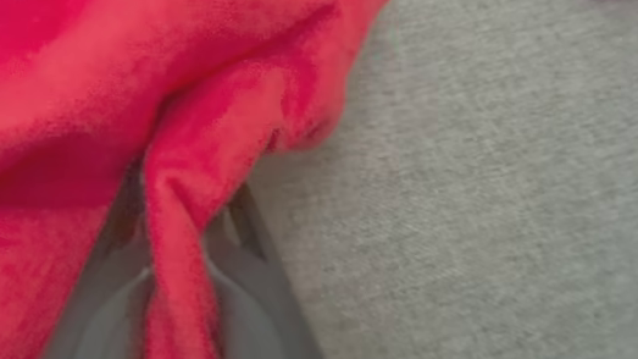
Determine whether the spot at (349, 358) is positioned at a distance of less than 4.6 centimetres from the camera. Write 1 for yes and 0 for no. 0
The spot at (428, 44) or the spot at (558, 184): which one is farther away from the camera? spot at (428, 44)
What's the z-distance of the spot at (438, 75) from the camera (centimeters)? 14.4
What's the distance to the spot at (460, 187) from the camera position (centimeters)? 12.9
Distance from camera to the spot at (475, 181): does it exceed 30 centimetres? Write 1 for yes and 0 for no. 0
